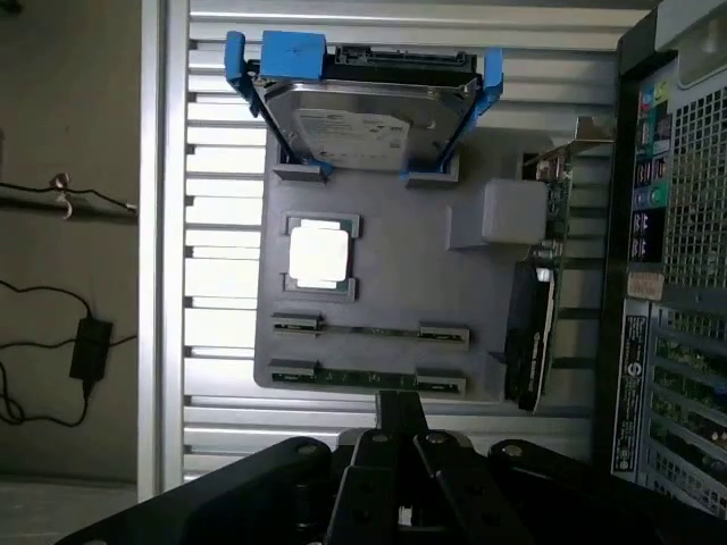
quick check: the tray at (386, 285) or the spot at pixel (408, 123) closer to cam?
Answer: The spot at pixel (408, 123).
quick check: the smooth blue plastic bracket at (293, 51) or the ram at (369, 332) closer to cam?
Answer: The smooth blue plastic bracket.
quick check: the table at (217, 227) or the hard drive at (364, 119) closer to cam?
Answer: The hard drive.
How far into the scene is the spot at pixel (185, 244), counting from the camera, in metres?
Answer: 0.354 metres.
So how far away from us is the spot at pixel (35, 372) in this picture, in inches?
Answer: 49.4 inches.
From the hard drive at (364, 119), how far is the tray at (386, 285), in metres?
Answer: 0.145 metres.
